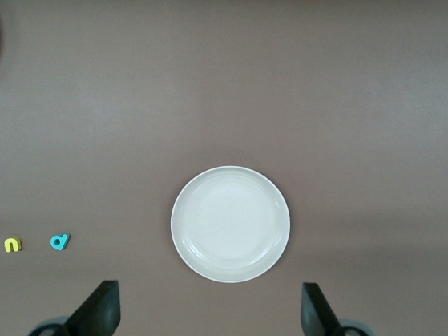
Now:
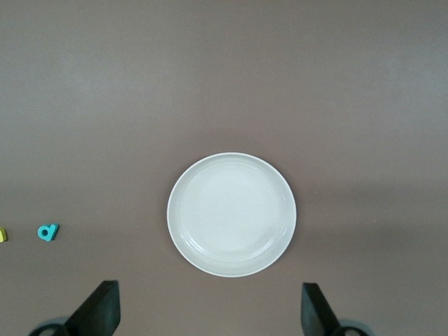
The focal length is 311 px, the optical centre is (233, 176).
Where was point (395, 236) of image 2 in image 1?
[383, 244]
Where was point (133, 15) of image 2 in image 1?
[142, 46]
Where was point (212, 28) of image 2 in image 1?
[212, 56]
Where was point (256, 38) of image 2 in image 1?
[251, 64]
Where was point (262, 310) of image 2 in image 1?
[260, 316]
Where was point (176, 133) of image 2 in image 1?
[180, 149]
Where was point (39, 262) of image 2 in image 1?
[51, 270]
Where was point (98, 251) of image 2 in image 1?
[106, 259]
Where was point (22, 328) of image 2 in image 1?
hidden
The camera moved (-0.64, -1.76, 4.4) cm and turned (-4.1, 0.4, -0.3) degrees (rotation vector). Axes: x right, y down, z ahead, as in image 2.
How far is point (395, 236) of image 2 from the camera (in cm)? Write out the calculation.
In image 1: (383, 244)
Lens distortion: small
Corrected for the turn = (383, 244) rotated by (4.1, -0.4, 0.3) degrees = (378, 222)
Parallax in x = 378 - 395 = -17 px
Pixels from centre = 378 - 233 = 145 px
Depth = (focal length * move right - pixels from centre * move ahead) / parallax = (311 * (-0.64) - 145 * 4.4) / (-17) = (-199.04 - 638) / (-17) = -837.04 / (-17) = 49.2 cm
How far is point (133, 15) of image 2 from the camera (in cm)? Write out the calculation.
In image 1: (142, 46)
Lens distortion: small
Corrected for the turn = (142, 46) rotated by (4.1, -0.4, 0.3) degrees = (137, 18)
Parallax in x = 137 - 133 = 4 px, too small to triangulate
Depth by eye ~ 45.3 cm
